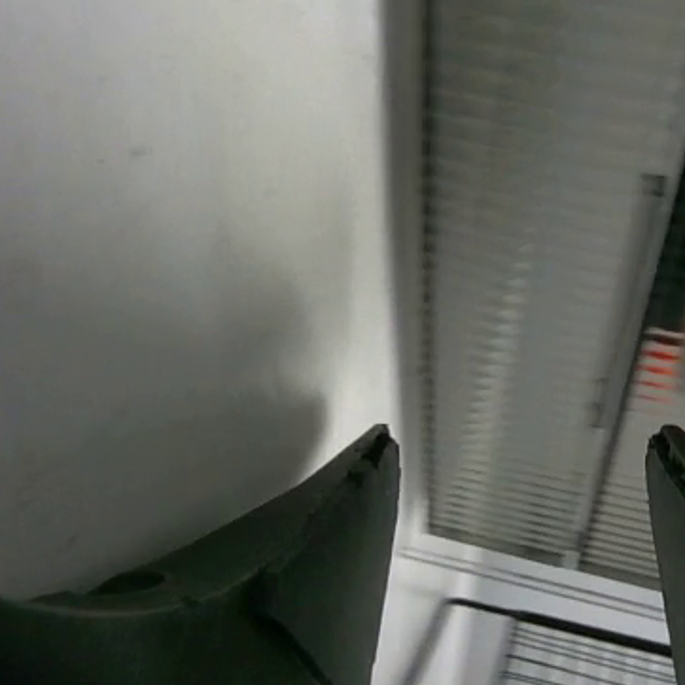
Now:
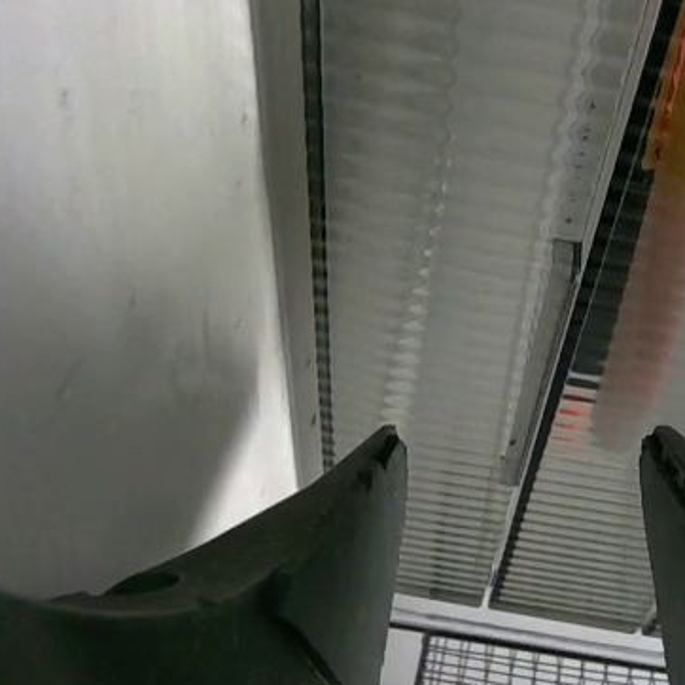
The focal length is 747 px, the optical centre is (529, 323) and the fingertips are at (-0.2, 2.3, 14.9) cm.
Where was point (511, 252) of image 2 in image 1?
[603, 190]
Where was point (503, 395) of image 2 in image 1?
[594, 338]
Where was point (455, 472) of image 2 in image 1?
[545, 419]
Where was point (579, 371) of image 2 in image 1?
[667, 316]
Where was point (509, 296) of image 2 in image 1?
[600, 230]
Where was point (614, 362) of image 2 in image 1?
out of view
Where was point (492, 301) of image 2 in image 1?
[585, 236]
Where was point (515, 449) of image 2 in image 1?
[604, 396]
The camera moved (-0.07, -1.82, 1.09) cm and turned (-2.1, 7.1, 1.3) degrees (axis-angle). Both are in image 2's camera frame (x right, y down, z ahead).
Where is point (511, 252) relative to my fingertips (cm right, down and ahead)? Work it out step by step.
Same point in image 1: (603, 190)
Lens distortion: small
Without the rotation = (603, 190) rotated by (2.1, -7.1, -1.3) degrees = (507, 162)
Disparity in y = 162 − 252 = -90 px
Pixels from centre = 162 − 323 = -161 px
Depth = (focal length × move down − pixels from centre × move ahead) ÷ disparity = (747 × (-1.82) − (-161) × 1.09) ÷ (-90) = (-1359.54 − (-175.49)) ÷ (-90) = -1184.05 ÷ (-90) = 13.2 cm
Right of the camera = (x − centre x) × depth ÷ focal length = (511 − 529) × 13.2 ÷ 747 = -0.3 cm
Down from the camera = (y − centre y) × depth ÷ focal length = (252 − 323) × 13.2 ÷ 747 = -1.3 cm
From the fingertips = (right, down, depth) − fingertips = (-0.3, -1.3, 13.2) − (-0.2, 2.3, 14.9) = (-0.1, -3.6, -1.7) cm
Would the fingertips close on that exact spot? no
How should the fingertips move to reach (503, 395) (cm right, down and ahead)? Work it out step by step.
Same point in image 1: (594, 338)
Lens distortion: small
Without the rotation = (594, 338) rotated by (2.1, -7.1, -1.3) degrees = (501, 310)
Disparity in y = 310 − 395 = -85 px
Pixels from centre = 310 − 323 = -13 px
Depth = (focal length × move down − pixels from centre × move ahead) ÷ disparity = (747 × (-1.82) − (-13) × 1.09) ÷ (-85) = (-1359.54 − (-14.17)) ÷ (-85) = -1345.37 ÷ (-85) = 15.8 cm
Right of the camera = (x − centre x) × depth ÷ focal length = (503 − 529) × 15.8 ÷ 747 = -0.5 cm
Down from the camera = (y − centre y) × depth ÷ focal length = (395 − 323) × 15.8 ÷ 747 = 1.5 cm
From the fingertips = (right, down, depth) − fingertips = (-0.5, 1.5, 15.8) − (-0.2, 2.3, 14.9) = (-0.3, -0.8, 0.9) cm
Would the fingertips close on that exact spot? maybe
